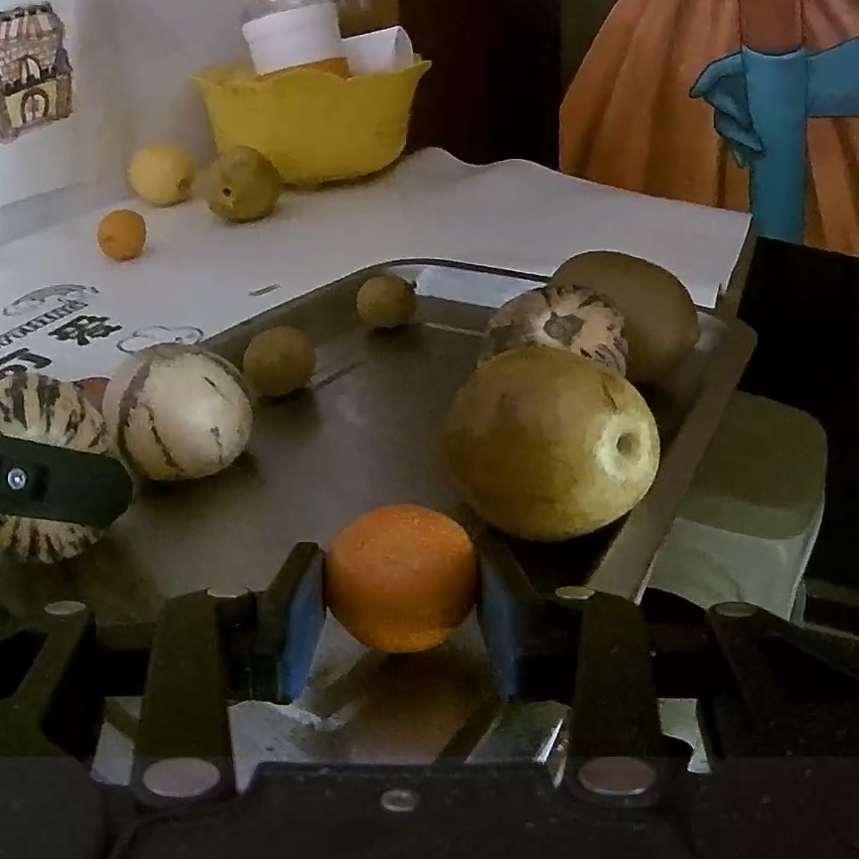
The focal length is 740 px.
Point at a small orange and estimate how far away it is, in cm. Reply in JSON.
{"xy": [400, 575], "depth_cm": 13.0}
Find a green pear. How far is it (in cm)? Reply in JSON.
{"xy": [547, 456], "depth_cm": 17.3}
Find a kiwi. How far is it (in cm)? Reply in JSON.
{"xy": [637, 297], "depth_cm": 26.1}
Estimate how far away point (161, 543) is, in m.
0.21
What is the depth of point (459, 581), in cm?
13.1
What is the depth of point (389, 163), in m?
0.62
